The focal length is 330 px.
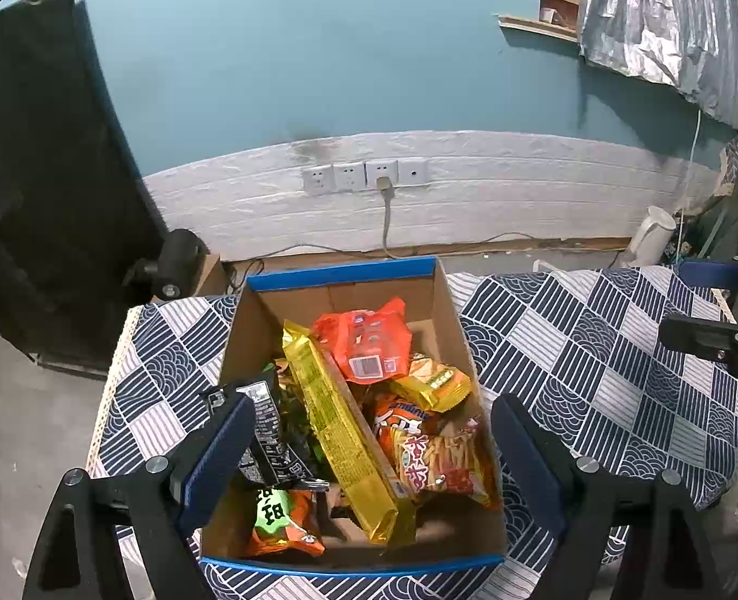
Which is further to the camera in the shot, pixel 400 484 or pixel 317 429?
pixel 317 429

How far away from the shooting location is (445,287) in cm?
33.0

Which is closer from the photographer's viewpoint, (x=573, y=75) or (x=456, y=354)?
(x=456, y=354)

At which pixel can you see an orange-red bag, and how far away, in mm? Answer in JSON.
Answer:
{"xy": [369, 344], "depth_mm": 298}

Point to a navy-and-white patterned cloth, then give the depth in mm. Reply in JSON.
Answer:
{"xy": [579, 350], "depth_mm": 387}

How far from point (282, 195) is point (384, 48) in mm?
491

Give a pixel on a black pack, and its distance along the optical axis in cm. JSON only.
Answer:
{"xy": [265, 430], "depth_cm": 23.3}

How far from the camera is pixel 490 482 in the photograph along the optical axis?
0.680 feet

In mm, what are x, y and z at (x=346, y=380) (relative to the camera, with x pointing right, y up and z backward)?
(-21, -73, -292)

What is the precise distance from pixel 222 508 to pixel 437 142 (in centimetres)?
86.3

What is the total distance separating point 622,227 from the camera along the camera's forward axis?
3.127 ft

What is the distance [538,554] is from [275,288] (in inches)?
16.45

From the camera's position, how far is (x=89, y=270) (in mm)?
619

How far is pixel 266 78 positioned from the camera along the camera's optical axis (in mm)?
631

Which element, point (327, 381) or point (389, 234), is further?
point (389, 234)

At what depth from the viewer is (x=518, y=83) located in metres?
0.63

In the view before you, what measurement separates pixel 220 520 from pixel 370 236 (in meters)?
0.90

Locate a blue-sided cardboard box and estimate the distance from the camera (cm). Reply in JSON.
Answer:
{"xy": [343, 272], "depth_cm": 37.1}

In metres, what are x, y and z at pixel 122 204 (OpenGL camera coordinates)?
(-0.700, 0.273, -0.721)

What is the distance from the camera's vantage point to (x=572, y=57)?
1.797ft

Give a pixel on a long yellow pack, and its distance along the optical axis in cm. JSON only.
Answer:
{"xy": [343, 436], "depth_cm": 23.6}

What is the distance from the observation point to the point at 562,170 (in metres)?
0.81

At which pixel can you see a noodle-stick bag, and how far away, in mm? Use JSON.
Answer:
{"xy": [443, 462], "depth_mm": 214}
